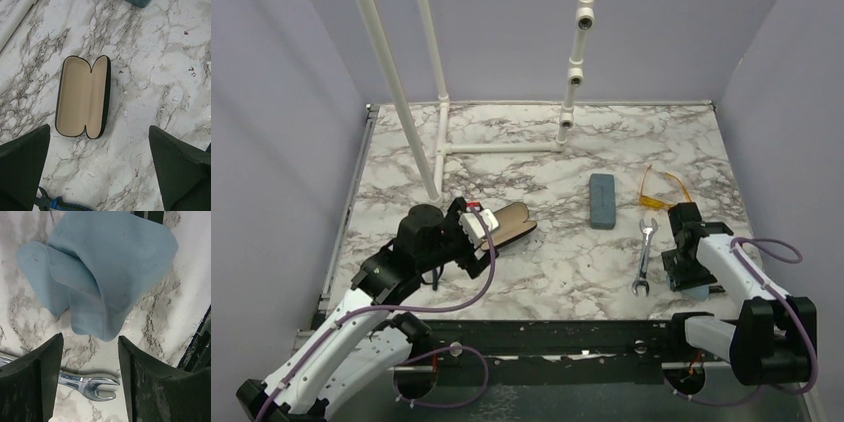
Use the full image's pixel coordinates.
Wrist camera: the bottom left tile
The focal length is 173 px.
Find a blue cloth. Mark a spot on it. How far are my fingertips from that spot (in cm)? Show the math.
Where the fingertips would meet: pixel (90, 340), depth ≈ 14.9 cm
Blue cloth: pixel (100, 268), depth ≈ 10.7 cm
Forward = object depth - fingertip depth = 10.7 - 14.9 = -4.2 cm
Right of the fingertips ≈ 0.8 cm
Down from the fingertips ≈ -5.0 cm
Total distance = √(forward² + right² + down²) = √((-4.2)² + 0.8² + (-5.0)²) = 6.6 cm
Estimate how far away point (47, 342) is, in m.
0.125
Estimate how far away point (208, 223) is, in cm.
11.4
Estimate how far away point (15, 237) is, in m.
0.120
